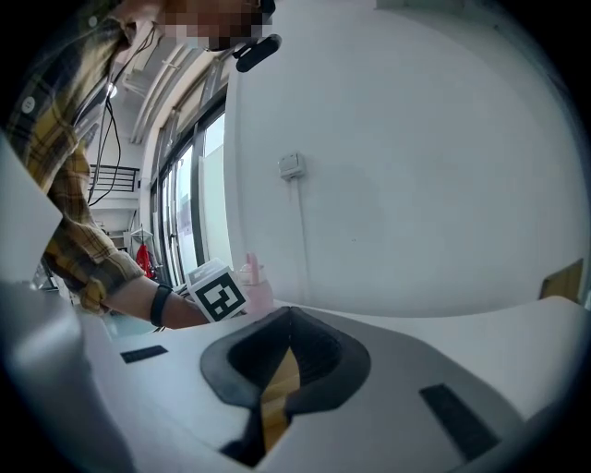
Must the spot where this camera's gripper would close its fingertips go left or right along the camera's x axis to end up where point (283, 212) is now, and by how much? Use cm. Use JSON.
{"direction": "left", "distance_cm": 3.3}

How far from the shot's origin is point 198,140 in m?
1.256

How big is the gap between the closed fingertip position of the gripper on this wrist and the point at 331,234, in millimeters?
367

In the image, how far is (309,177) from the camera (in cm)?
46.6

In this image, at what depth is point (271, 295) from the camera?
39.2 cm

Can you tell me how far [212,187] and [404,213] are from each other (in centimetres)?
148.9

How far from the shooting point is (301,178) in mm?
481

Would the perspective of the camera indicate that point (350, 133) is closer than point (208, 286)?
No

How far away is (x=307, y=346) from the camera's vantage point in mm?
82

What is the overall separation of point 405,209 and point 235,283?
0.457 meters

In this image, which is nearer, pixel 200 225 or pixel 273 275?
pixel 273 275

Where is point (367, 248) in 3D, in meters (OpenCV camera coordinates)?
(0.222, 0.032, 0.394)

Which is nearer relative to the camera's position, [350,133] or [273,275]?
[350,133]

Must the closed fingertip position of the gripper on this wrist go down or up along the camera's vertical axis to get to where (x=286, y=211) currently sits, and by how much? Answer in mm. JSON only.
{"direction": "up", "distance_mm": 151}

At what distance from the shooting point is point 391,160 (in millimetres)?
340

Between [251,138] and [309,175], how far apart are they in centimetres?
37.4

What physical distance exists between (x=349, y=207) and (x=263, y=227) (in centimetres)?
33.8

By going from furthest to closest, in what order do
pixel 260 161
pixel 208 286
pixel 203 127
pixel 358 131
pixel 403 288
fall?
1. pixel 203 127
2. pixel 260 161
3. pixel 358 131
4. pixel 403 288
5. pixel 208 286

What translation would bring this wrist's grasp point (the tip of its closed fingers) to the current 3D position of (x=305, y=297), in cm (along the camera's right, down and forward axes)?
(5.0, 17.2, 38.9)

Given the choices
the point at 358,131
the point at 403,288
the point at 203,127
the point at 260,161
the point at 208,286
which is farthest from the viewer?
the point at 203,127

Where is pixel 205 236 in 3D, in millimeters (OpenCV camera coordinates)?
(-925, -16, 1329)

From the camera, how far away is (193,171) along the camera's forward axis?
1.267 meters

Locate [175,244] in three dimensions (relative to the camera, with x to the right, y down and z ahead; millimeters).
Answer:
(-1666, 97, 1639)

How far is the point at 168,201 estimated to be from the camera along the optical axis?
5.605 feet

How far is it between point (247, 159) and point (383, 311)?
2.655 ft

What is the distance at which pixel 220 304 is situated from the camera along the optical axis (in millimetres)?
167

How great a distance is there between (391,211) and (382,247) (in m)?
0.109
